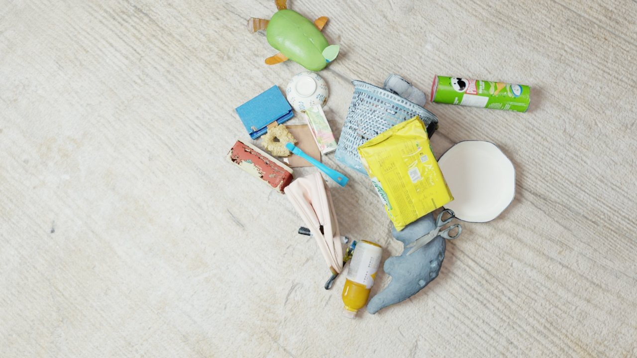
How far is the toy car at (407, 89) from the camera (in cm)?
119.2
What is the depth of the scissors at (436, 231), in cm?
105.9
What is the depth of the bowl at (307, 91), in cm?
120.2
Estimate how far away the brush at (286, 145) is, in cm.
116.4
